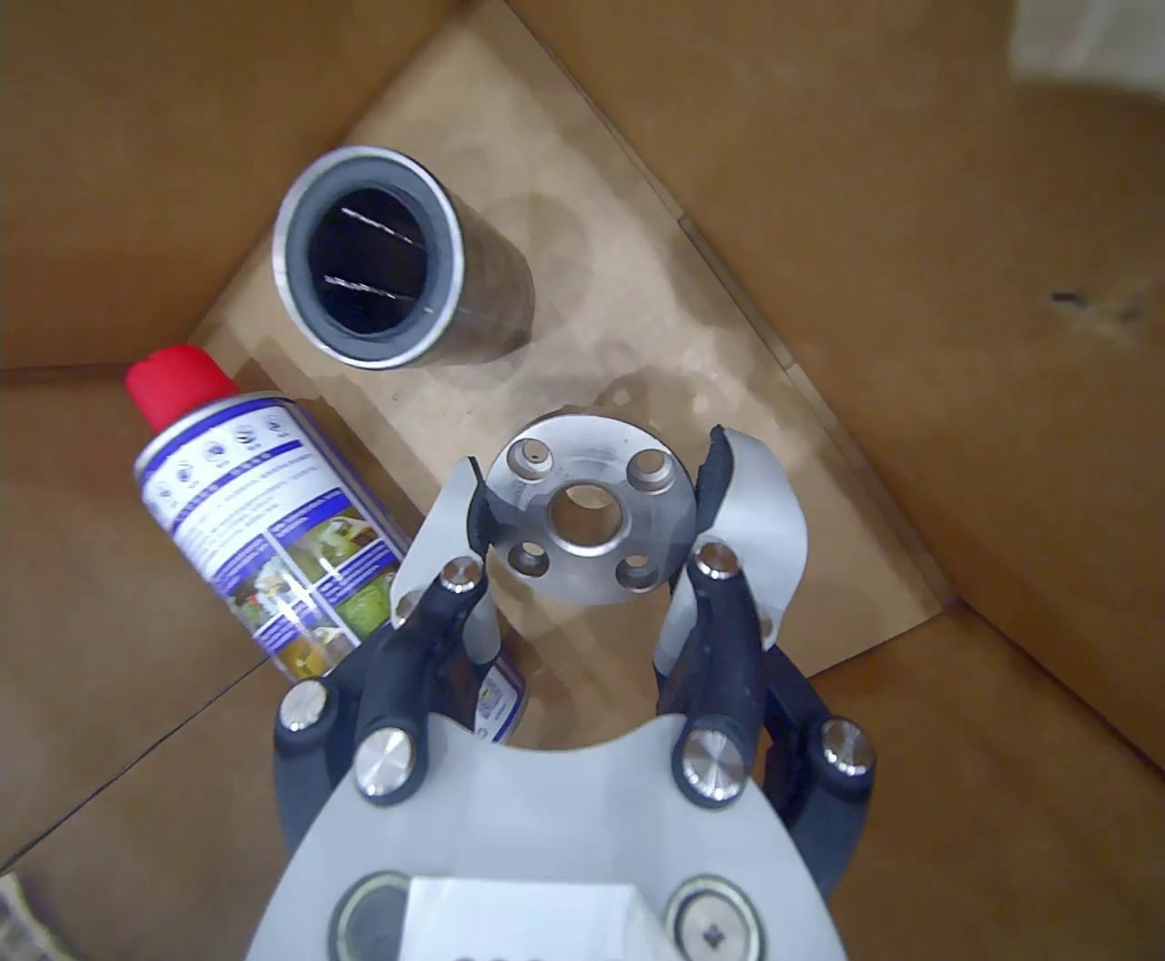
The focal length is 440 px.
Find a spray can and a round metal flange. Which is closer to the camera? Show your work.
Spray can: at (240, 479), depth ≈ 14.5 cm
Round metal flange: at (564, 509), depth ≈ 11.6 cm
Compare the depths: 11.6 < 14.5
Closer: round metal flange
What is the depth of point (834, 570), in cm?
16.5
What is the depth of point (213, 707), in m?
0.144
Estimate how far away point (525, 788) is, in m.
0.063
